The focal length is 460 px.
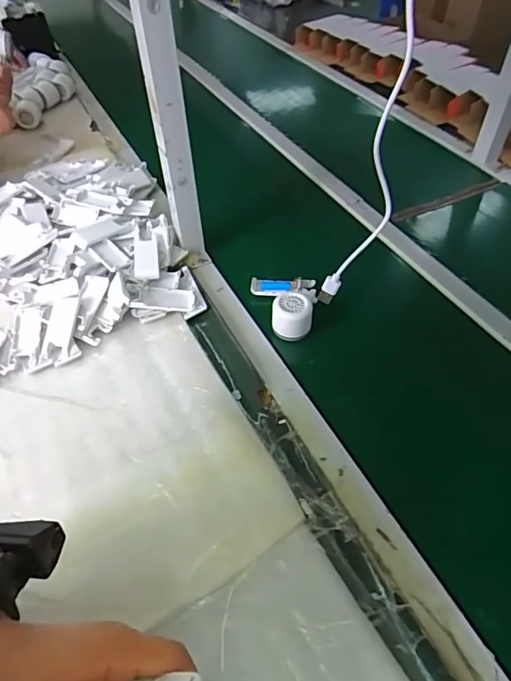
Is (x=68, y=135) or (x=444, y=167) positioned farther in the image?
(x=68, y=135)

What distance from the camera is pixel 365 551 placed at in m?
0.483

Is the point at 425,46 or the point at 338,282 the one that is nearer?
the point at 338,282

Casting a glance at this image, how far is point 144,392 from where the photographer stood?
2.035 ft

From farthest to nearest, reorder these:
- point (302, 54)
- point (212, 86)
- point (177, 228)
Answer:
point (302, 54) → point (212, 86) → point (177, 228)

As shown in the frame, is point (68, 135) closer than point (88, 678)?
No

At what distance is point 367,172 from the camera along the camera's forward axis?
4.419 feet

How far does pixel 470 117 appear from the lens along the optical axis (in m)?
1.122

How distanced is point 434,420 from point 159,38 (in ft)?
2.034

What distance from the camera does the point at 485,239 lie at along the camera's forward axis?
103.7cm

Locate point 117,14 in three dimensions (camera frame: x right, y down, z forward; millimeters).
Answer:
(-608, -1433, 2000)

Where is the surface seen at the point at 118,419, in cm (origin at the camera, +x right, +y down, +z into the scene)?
(-17.8, 10.3, 59.1)

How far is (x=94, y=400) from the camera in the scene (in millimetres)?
611

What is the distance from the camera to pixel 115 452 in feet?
1.839

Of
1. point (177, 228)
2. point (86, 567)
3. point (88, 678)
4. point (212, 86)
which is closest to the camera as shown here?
point (88, 678)

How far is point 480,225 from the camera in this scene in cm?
102.9

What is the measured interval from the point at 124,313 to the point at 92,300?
0.201 feet

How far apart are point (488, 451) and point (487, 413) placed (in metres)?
0.053

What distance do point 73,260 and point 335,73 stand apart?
1.088 m

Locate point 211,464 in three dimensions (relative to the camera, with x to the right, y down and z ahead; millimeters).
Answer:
(-52, 146, 538)

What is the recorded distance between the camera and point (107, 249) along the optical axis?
757 mm

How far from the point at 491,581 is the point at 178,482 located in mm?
411

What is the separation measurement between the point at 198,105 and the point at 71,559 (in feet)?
3.867
